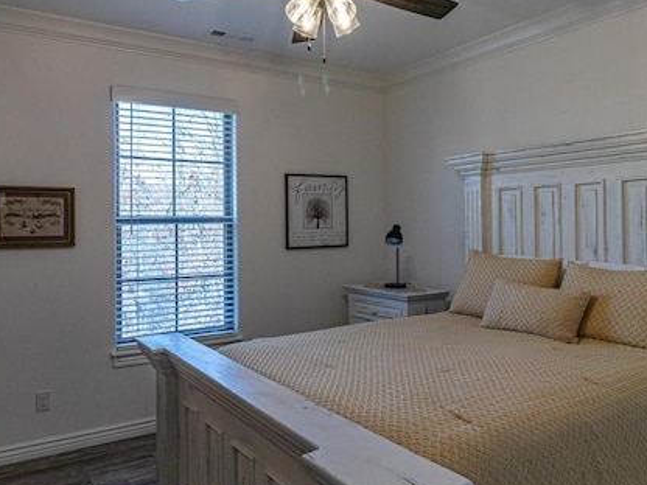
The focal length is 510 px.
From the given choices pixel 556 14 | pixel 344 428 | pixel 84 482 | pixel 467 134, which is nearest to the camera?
pixel 344 428

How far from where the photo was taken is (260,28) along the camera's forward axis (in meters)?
3.23

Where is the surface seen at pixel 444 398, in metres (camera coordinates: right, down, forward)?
(0.37, 0.50, 1.70)

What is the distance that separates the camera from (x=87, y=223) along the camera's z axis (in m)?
3.03

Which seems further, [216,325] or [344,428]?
[216,325]

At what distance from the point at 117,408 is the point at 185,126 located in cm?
194

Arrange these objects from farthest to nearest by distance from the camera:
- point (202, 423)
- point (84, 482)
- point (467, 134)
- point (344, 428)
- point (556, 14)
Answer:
1. point (467, 134)
2. point (556, 14)
3. point (84, 482)
4. point (202, 423)
5. point (344, 428)

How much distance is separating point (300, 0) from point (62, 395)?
2.61m

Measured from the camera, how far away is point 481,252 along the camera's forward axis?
3568 millimetres

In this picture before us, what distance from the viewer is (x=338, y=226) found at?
167 inches

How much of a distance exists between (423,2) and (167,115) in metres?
1.94

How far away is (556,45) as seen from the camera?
335 cm

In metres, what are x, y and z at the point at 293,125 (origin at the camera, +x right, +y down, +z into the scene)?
(-0.25, -0.92, 3.97)

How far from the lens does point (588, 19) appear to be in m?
3.16

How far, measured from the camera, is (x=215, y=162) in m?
3.61

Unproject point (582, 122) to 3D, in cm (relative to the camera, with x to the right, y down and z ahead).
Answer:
(151, -72, 325)

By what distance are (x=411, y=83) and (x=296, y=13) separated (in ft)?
8.24

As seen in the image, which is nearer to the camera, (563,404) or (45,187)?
(563,404)

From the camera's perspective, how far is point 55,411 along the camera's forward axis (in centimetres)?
292

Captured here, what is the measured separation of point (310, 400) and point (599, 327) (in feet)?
5.39

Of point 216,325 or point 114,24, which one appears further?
point 216,325

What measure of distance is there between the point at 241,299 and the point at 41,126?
1.78 meters

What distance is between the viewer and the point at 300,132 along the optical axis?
13.2ft
